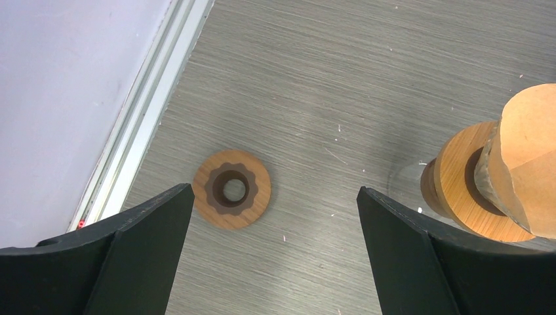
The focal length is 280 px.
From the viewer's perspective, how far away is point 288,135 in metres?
0.39

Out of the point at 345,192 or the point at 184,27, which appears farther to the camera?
the point at 184,27

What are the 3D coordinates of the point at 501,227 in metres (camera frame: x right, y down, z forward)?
(0.178, 0.054, 0.223)

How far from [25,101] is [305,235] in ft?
1.17

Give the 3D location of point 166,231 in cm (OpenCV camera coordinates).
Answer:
(-4.5, 3.0, 11.5)

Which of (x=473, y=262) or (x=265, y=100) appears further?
(x=265, y=100)

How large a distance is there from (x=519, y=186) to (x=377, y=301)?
24.8cm

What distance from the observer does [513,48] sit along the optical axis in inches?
16.08

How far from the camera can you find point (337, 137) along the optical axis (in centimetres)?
39.0

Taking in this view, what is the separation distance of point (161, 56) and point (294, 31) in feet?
0.69

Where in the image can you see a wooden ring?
(231, 189)

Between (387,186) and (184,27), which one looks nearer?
(387,186)

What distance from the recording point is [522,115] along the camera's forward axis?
0.542 feet

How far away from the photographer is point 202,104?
40.6 centimetres

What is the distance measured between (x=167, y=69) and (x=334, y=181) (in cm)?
29.9

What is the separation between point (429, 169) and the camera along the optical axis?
0.28 metres

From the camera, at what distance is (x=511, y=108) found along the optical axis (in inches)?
6.57

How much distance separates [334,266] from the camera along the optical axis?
358 millimetres

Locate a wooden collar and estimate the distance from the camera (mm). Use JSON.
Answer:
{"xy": [459, 184], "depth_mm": 232}
